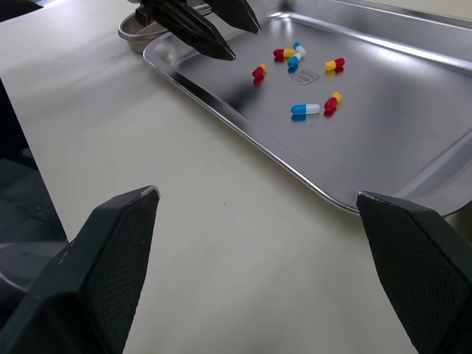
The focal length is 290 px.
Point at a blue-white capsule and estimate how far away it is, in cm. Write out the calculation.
Position in the image: (299, 108)
Edges: (291, 110), (319, 108)
Size in pixels = √((319 − 291)² + (110 − 108)²) = 28 px
Real size ≈ 2.2 cm
Distance = focal length × real size / size in pixels = 290 × 2.2 / 28 = 22.8 cm
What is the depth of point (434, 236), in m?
0.066
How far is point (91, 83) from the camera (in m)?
0.327
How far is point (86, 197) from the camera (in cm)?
20.7
